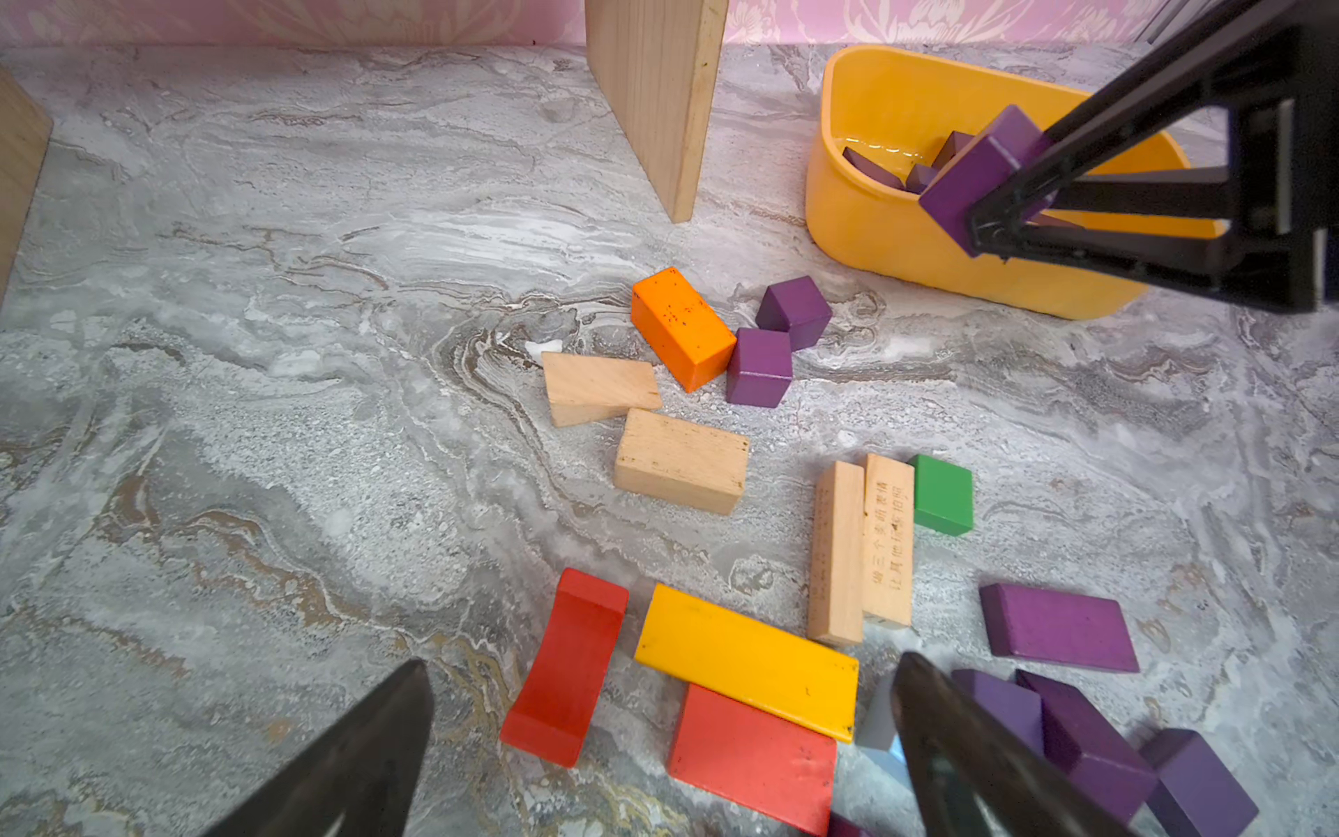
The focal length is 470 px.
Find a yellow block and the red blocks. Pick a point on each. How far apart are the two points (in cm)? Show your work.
Yellow block: at (747, 660), depth ≈ 19.2 cm
Red blocks: at (754, 753), depth ≈ 17.8 cm
Gap in the image plane ≈ 2.6 cm
Depth gap = 19.2 - 17.8 = 1.4 cm
Straight-line distance = √(gap in the image plane² + depth gap²) = √(2.6² + 1.4²) = 3.0 cm
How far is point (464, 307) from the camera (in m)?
0.279
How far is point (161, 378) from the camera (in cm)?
24.0
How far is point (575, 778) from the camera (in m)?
0.181
